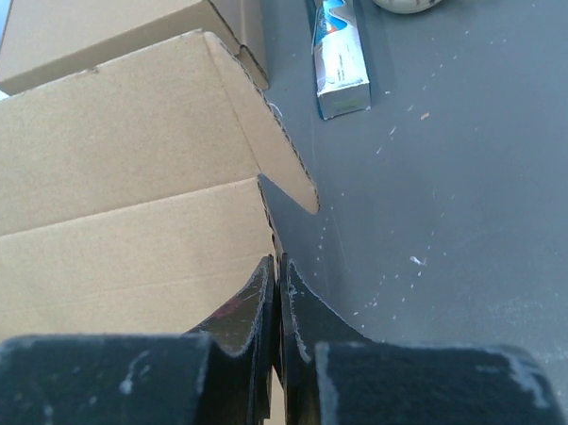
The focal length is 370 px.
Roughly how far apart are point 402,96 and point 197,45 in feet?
0.827

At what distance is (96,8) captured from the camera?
1.163ft

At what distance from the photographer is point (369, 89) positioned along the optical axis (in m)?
0.334

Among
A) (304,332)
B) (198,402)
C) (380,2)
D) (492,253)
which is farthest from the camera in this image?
(380,2)

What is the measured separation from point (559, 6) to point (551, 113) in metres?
0.106

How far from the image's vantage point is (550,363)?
24.7 cm

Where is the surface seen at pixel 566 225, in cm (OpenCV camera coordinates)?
(20.9, 1.0, 26.8)

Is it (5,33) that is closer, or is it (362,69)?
(362,69)

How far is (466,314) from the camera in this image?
0.900 feet

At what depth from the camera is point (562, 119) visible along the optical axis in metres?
0.290

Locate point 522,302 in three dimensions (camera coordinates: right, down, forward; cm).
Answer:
(17.3, 6.6, 26.4)

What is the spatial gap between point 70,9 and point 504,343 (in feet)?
1.608

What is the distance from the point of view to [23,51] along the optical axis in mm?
380

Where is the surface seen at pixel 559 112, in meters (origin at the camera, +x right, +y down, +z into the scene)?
(0.222, -0.081, 0.293)

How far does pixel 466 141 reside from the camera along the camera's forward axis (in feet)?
1.025

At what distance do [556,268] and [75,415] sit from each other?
1.040 ft

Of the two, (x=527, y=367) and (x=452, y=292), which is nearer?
(x=527, y=367)

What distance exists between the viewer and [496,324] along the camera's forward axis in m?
0.265

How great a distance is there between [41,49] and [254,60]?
21.1 centimetres

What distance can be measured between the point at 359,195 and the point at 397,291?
0.091m

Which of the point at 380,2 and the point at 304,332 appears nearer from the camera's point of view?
the point at 304,332

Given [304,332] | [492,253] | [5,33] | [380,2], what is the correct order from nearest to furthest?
[304,332] < [492,253] < [380,2] < [5,33]

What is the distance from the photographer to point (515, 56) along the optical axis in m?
0.319
